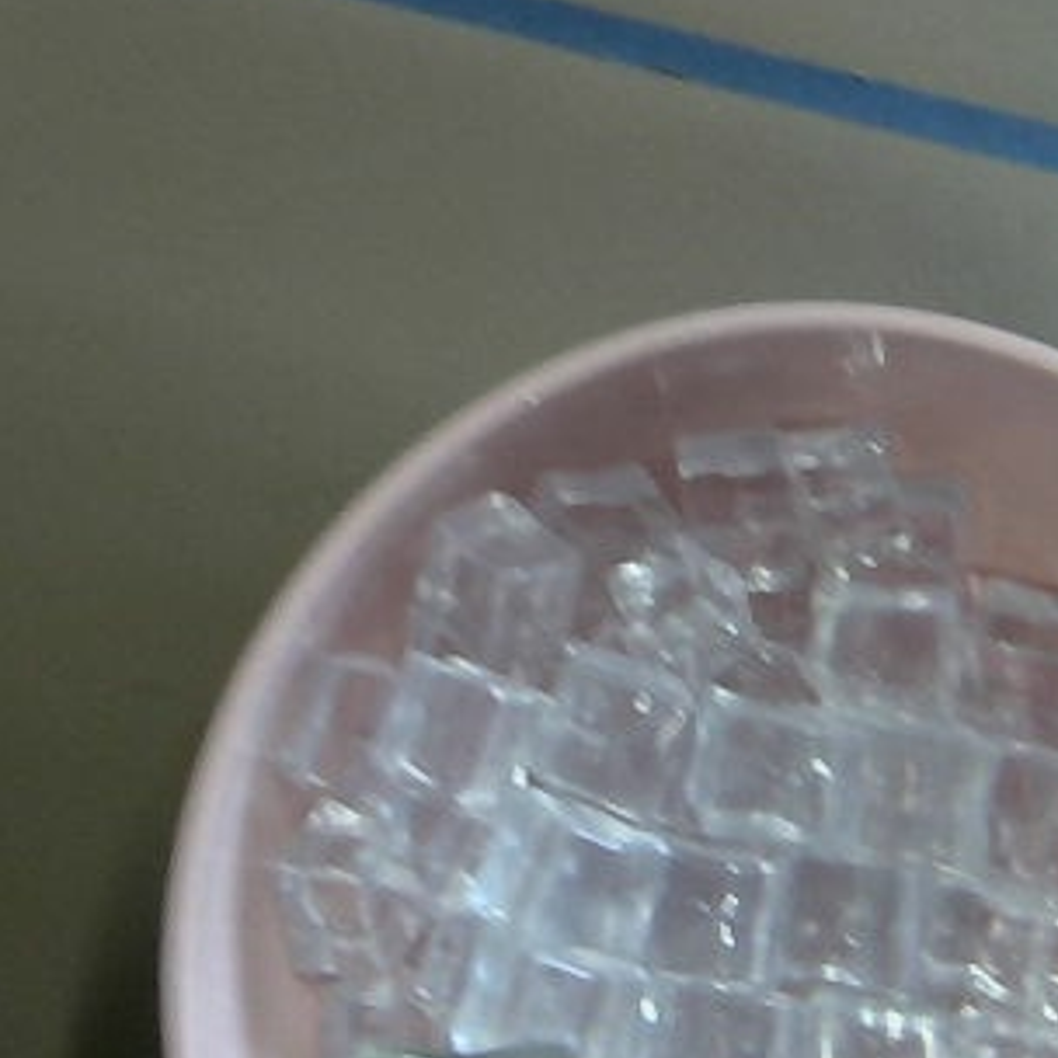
### Looking at the ice at pixel 718,892, how wide is it? (Unit: centimetres)
Approximately 2.0 centimetres.

